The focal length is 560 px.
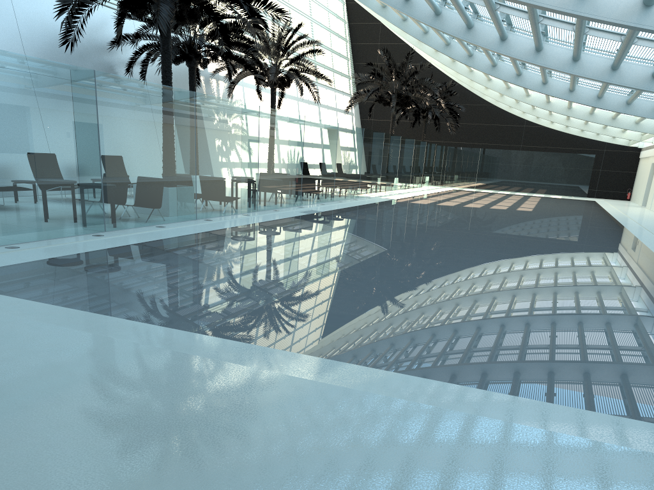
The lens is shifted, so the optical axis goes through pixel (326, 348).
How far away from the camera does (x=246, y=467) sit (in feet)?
9.46

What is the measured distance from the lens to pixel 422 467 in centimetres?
300

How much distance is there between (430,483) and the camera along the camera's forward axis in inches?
112

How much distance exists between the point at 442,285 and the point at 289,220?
23.6ft

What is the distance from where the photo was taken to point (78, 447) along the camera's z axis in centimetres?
297

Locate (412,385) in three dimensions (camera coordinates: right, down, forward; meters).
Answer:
(0.64, 0.27, 4.18)

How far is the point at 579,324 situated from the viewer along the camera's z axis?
619 centimetres

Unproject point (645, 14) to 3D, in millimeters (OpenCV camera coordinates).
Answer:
(4881, -5118, 8537)

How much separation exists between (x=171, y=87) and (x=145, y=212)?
8.30 feet

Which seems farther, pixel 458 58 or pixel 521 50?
pixel 458 58

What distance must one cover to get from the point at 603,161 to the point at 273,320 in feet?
122

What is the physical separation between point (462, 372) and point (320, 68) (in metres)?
34.6

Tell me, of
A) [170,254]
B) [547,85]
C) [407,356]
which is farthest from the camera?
[547,85]

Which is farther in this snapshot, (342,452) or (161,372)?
(161,372)

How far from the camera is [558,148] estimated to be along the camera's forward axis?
120 feet

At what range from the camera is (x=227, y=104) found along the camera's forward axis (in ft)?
42.2

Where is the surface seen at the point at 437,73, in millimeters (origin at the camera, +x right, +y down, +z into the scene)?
(7524, -18830, 38025)

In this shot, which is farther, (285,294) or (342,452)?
(285,294)

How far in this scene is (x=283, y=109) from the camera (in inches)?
1160

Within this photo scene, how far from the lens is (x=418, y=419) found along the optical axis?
355cm

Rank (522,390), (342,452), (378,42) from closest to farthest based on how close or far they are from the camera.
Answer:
1. (342,452)
2. (522,390)
3. (378,42)

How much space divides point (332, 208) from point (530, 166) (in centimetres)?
2378

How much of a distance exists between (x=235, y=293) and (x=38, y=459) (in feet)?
12.8
